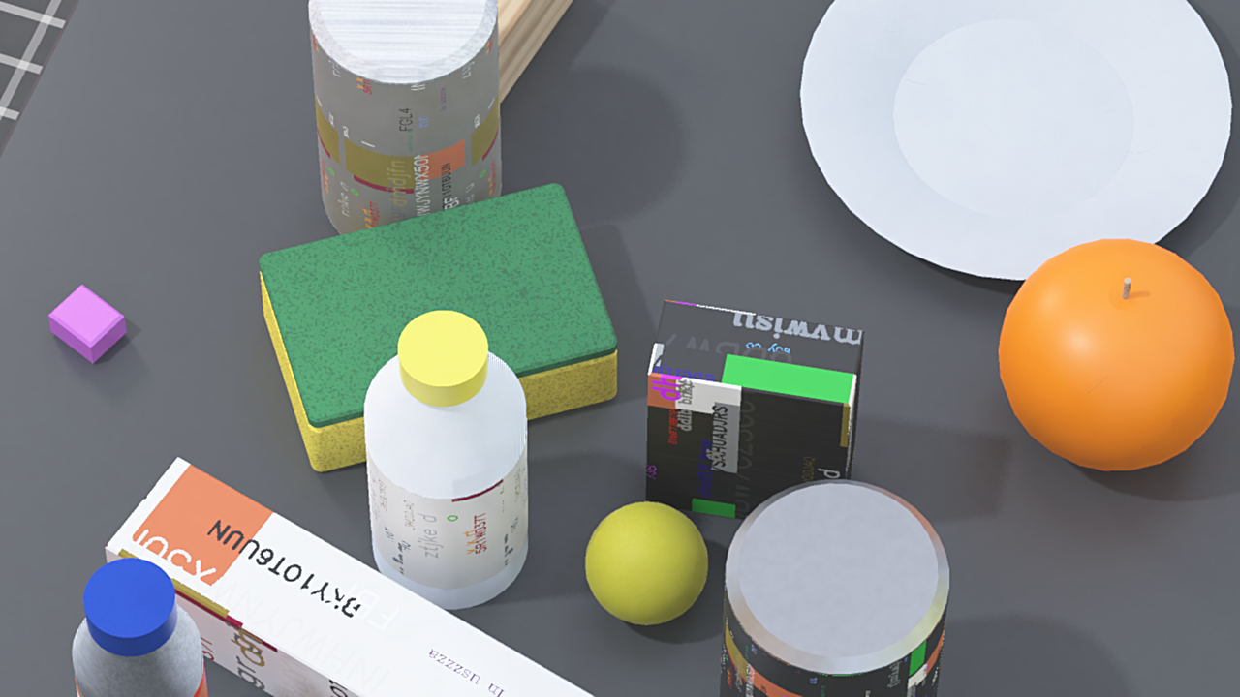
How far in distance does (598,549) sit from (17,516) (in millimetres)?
211

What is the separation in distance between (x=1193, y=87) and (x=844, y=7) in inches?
5.25

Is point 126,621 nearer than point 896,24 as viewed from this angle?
Yes

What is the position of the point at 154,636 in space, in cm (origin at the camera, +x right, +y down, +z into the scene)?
(-15.2, 9.4, 176.9)

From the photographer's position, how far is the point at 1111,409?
1881 mm

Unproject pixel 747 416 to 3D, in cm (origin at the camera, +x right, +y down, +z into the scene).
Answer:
(4.4, 2.3, 186.5)

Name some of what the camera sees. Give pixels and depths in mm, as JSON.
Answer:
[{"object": "bottle", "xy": [448, 465], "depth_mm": 1826}, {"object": "ball", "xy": [646, 563], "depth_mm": 1869}]

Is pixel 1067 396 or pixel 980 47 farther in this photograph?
pixel 980 47

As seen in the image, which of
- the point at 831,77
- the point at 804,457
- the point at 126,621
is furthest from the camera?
the point at 831,77

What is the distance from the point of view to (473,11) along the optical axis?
1892 millimetres

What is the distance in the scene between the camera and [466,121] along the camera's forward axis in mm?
1914

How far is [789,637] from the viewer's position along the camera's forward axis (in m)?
1.774

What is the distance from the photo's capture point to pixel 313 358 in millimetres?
1916

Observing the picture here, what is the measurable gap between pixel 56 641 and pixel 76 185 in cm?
19.2

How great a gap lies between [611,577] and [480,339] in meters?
0.111

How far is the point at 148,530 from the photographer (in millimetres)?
1875

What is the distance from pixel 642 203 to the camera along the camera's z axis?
1.996 m

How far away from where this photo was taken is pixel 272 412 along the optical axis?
6.387ft
